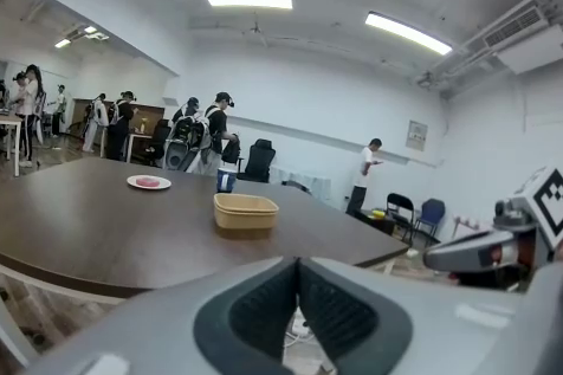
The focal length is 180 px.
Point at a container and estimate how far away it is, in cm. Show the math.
Pixel: (247, 212)
Endpoints: (214, 212), (278, 212)
Size in pixels = 278 - 214 = 64 px
True size ≈ 17.1 cm
Depth = focal length * true size / size in pixels = 180 * 17.1 / 64 = 48.1 cm
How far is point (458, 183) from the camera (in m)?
2.586
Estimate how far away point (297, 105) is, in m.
3.301
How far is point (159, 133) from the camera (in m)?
3.230
